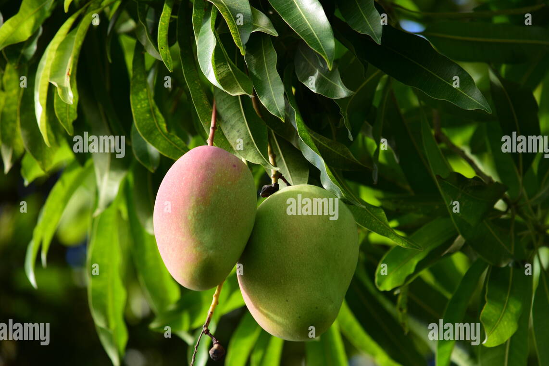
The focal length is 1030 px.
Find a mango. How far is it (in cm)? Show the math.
Pixel: (299, 261)
Edges: (283, 338), (314, 186)
Span in the image = sqrt((314 - 283)^2 + (338 - 186)^2) = 155 px
True span ≈ 11.0 cm
Depth = focal length * true span / span in the image = 1030 * 11.0 / 155 = 73.1 cm
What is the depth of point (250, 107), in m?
0.820
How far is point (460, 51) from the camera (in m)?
1.055
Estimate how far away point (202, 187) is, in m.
0.728
